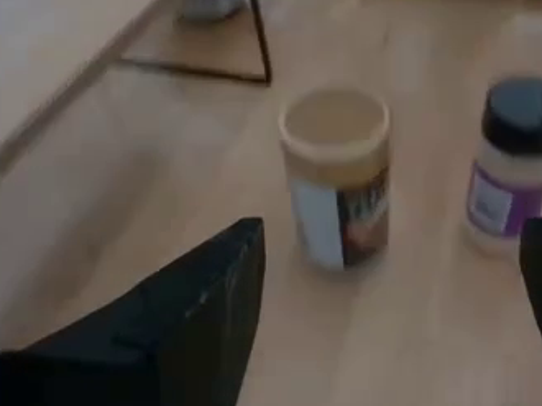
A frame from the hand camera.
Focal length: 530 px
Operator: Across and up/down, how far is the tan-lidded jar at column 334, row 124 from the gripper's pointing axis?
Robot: It's 0.017 m to the left and 0.024 m down.
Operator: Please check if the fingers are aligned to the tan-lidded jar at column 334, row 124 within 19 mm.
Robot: no
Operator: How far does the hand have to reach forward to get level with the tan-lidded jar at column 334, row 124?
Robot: Something like 0.163 m.
